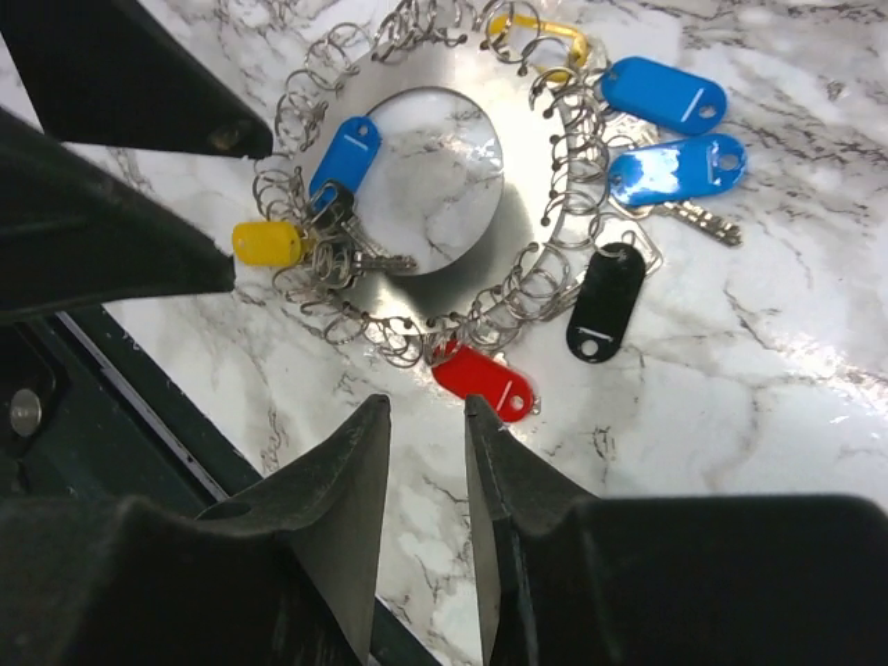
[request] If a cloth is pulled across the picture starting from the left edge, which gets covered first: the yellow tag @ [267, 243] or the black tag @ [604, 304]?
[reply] the yellow tag
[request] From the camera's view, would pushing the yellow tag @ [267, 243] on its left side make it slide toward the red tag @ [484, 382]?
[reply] yes
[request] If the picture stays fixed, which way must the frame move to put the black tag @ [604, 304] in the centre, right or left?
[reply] right
